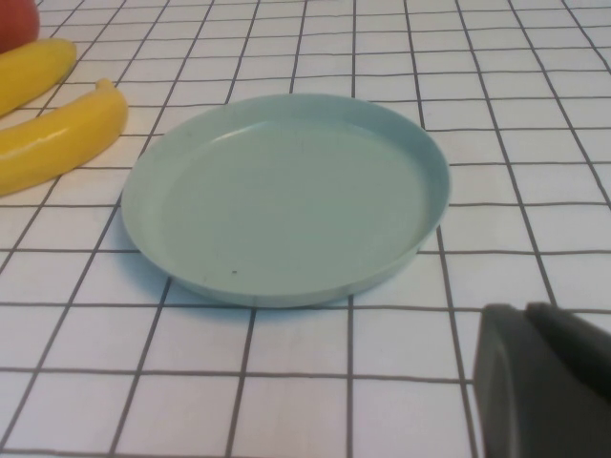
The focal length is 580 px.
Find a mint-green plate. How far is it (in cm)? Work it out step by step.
Position in the image: (277, 200)
Endpoints: (122, 200), (448, 200)
Apparent size = 448 - 122 = 326 px
Actual size ≈ 19.5 cm
Distance from the camera = focal length × actual size / apparent size = 580 × 19.5 / 326 = 34.7 cm
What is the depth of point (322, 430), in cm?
25.4
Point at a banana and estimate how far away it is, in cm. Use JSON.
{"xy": [45, 147], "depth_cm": 38.7}
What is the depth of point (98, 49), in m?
0.57
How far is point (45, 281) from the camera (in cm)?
33.5
